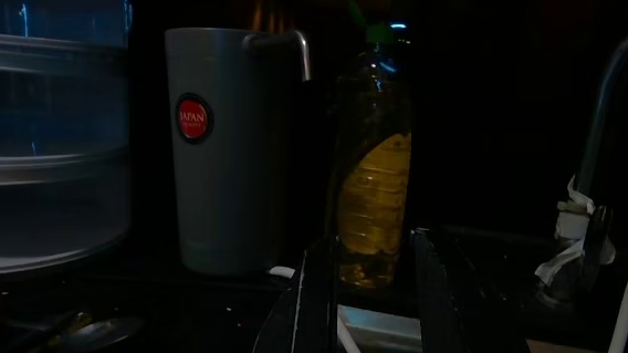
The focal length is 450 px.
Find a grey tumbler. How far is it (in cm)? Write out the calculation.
Pixel: (231, 81)
Edge pixels: (237, 30), (237, 274)
Size in the image = 274 - 30 = 244 px
Real size ≈ 22.9 cm
Depth = focal length × real size / size in the image = 450 × 22.9 / 244 = 42.2 cm
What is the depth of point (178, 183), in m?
0.435
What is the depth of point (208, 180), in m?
0.412
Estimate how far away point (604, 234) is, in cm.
36.5
